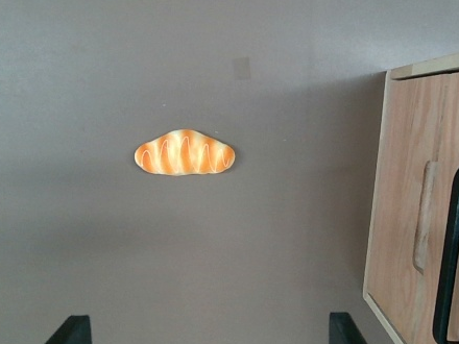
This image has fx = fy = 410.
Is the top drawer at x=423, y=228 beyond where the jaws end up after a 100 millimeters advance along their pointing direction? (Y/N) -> Y.
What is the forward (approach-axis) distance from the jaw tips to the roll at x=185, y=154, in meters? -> 0.387
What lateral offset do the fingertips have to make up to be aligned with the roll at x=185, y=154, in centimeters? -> left 5.6
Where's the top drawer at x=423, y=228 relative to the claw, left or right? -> right
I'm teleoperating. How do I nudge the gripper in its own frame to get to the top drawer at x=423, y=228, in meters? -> right 0.216; down 0.056; forward 0.270
